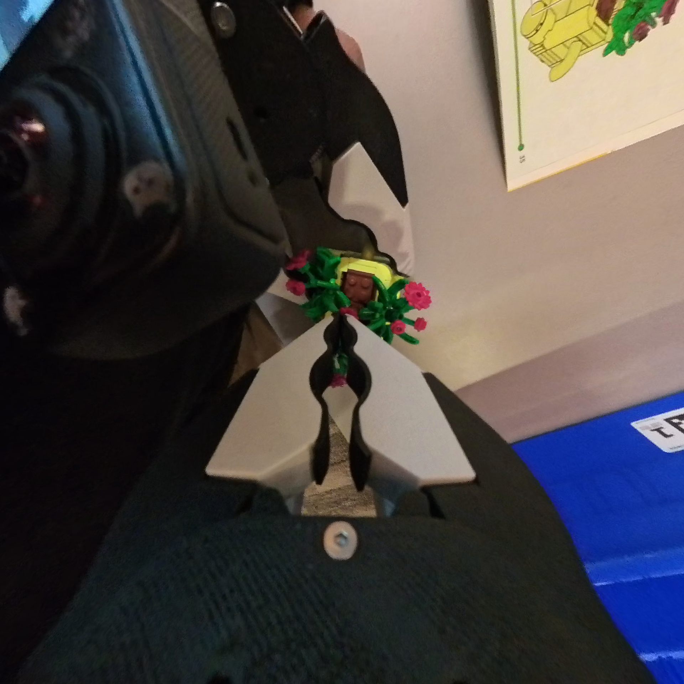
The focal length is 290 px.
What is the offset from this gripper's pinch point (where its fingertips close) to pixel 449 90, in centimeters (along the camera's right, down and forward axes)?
(6.0, -12.7, 0.8)

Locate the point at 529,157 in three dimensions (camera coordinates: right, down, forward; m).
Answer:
(0.107, -0.105, 0.164)

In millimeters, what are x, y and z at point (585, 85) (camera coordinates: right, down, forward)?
(123, -129, 145)

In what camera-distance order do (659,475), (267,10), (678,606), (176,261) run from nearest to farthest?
(176,261) < (267,10) < (659,475) < (678,606)

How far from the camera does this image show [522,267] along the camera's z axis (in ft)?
0.617

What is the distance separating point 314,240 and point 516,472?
0.594 ft

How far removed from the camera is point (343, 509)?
1.257m

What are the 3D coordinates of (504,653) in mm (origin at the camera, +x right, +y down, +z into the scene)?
(22, 42, 39)

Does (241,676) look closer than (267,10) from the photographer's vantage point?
Yes

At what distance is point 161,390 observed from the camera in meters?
0.205

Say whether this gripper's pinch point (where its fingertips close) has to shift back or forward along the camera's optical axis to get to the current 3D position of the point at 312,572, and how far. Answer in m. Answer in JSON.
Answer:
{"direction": "back", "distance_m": 0.107}

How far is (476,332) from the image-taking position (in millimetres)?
209

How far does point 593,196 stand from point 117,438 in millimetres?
318

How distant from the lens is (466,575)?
46mm

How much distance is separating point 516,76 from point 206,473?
216 millimetres

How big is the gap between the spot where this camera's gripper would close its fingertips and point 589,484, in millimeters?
182

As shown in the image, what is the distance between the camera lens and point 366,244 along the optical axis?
0.612 ft

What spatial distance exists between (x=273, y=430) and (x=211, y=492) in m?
0.019

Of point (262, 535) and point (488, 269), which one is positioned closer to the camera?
point (262, 535)

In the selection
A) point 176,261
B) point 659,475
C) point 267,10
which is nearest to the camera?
point 176,261

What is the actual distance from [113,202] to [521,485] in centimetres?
8.6

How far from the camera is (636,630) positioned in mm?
238

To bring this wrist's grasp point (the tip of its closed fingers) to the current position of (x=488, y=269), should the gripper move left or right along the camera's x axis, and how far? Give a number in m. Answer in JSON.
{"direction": "right", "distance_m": 0.098}

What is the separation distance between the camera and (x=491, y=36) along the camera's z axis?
0.150 meters

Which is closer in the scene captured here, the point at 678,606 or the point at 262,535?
the point at 262,535

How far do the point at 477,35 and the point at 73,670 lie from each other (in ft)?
0.841

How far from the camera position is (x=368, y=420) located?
7.7 centimetres
